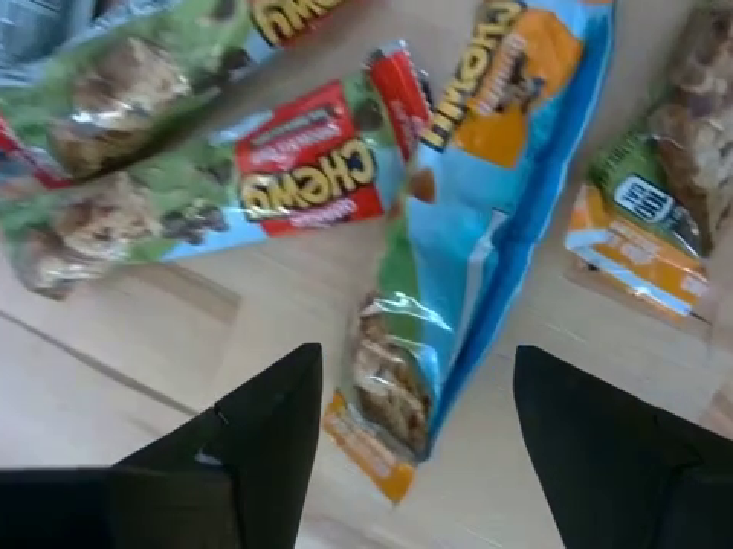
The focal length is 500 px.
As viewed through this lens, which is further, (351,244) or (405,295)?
(351,244)

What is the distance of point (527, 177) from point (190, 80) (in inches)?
3.27

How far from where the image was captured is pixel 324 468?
0.507 ft

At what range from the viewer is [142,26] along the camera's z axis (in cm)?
12.0

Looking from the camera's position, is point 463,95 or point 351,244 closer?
point 463,95

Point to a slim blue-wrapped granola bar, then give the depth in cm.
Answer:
(439, 330), 11.6 cm

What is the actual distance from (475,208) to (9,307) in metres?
0.159

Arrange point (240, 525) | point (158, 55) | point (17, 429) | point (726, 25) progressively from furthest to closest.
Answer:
point (17, 429) → point (158, 55) → point (726, 25) → point (240, 525)

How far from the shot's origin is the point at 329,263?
0.463ft

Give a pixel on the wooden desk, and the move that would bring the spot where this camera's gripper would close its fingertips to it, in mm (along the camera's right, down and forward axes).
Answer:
(63, 351), offset (-114, 6, 58)

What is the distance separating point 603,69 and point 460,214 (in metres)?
0.042

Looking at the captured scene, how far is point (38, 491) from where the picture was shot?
3.5 cm

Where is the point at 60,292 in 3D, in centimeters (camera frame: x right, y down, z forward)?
(-8.7, 0.5, 14.0)

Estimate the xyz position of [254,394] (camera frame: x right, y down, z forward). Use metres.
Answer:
(-0.018, 0.019, 0.080)

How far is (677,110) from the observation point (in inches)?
3.88

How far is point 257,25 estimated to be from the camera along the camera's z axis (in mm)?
114

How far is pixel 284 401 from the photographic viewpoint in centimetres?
7.7

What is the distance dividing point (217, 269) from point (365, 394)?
6.1 cm

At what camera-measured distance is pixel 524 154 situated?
108 millimetres
